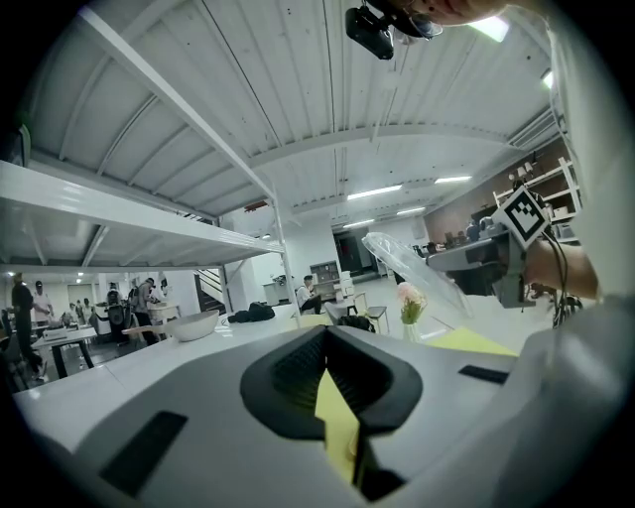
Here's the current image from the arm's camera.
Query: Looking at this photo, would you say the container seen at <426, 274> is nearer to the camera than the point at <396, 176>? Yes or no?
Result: Yes
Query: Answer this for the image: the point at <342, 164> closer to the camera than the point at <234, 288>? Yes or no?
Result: No
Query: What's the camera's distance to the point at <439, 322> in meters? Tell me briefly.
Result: Somewhere near 1.79m.
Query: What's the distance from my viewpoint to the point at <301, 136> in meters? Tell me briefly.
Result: Around 1.64m.
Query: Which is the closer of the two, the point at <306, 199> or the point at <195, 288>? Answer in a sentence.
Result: Pretty sure it's the point at <195, 288>.
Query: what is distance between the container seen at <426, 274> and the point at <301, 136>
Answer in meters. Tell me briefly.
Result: Approximately 2.17m.
